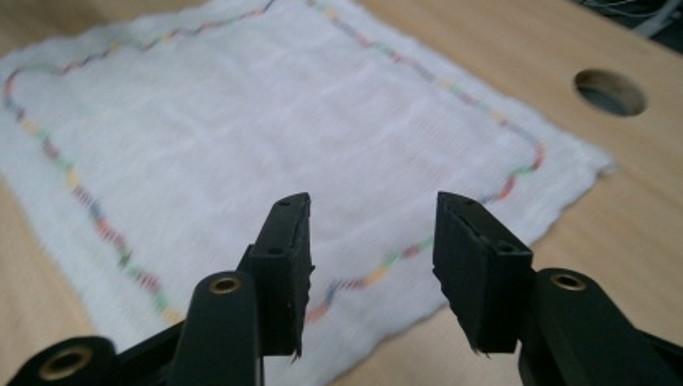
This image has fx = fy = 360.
- Is point (622, 123) set back farther from the camera than point (163, 221)?
- Yep
- Is point (319, 50) set back farther from the camera than point (644, 280)?
- Yep
- Is point (524, 115) set back farther from the camera than point (48, 287)?
- Yep
- Could you estimate how far point (438, 176) is from the camera? Round it.
- Around 21 cm
- What distance is there between point (438, 176) and point (622, 123)? Round it.
- Around 14 cm
- How distant is point (644, 280) from point (524, 115)? Round it.
- Around 12 cm
